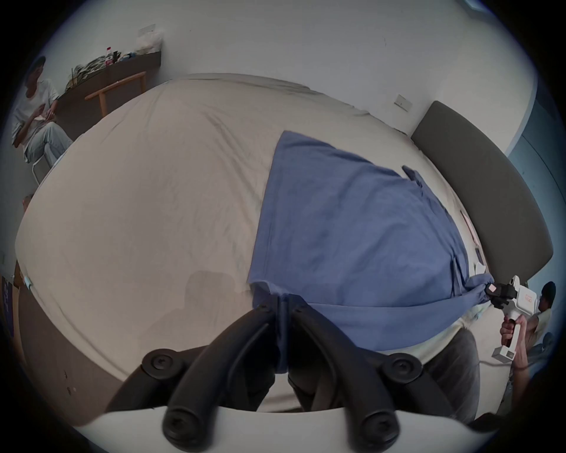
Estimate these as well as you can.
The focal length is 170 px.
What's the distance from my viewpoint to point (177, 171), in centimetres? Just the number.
23.7

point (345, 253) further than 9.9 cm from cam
yes

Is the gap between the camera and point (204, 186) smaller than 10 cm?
no

